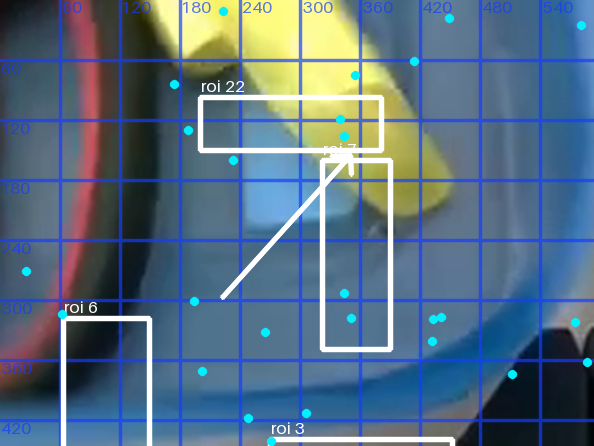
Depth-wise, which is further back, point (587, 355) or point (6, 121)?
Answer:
Point (6, 121).
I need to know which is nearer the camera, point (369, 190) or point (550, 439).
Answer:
Point (550, 439).
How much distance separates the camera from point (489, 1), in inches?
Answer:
5.1 in.
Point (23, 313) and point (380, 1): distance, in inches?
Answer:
2.6 in.
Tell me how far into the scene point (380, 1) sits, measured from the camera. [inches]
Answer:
5.2 in.
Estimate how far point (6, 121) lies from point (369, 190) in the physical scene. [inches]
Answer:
2.3 in.
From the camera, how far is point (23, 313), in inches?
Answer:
5.1 in.
